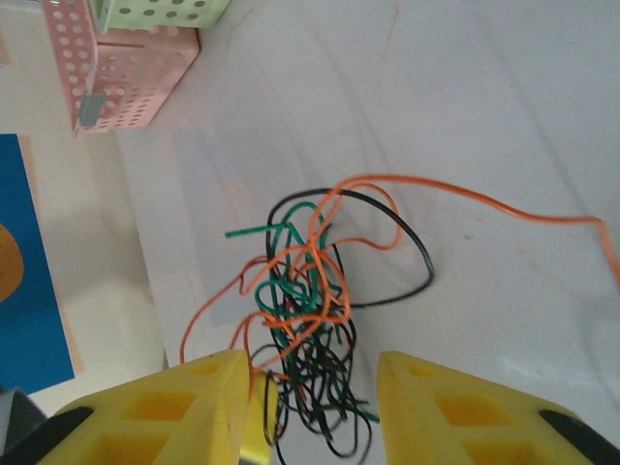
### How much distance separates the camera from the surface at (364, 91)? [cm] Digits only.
18.9

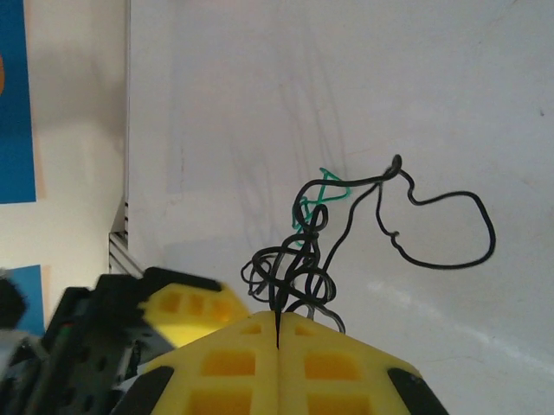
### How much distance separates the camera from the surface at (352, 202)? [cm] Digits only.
25.4

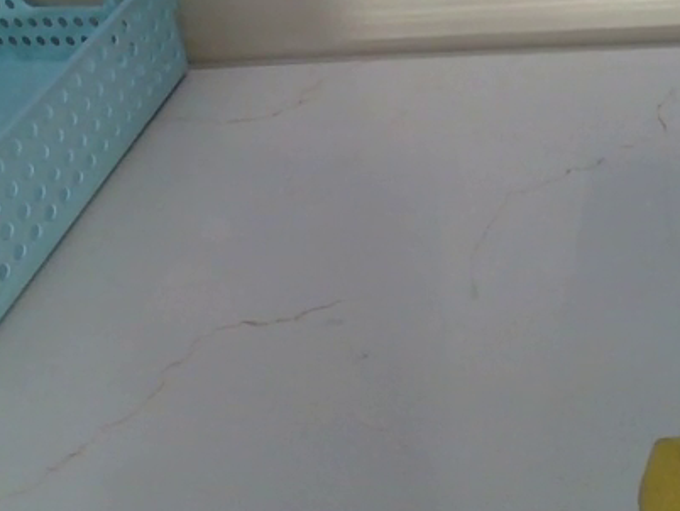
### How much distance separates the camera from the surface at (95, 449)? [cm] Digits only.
28.7

